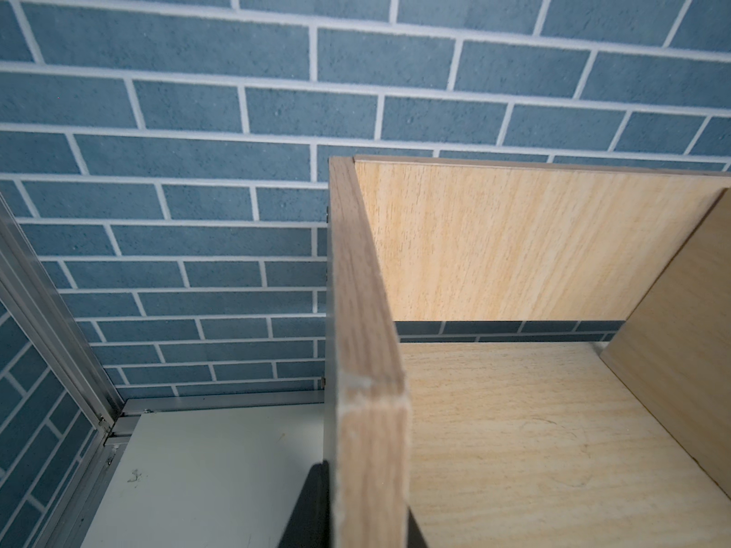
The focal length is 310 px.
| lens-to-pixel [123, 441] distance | 401 millimetres |
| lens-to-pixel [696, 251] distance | 174 millimetres |
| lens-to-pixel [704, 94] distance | 317 millimetres |
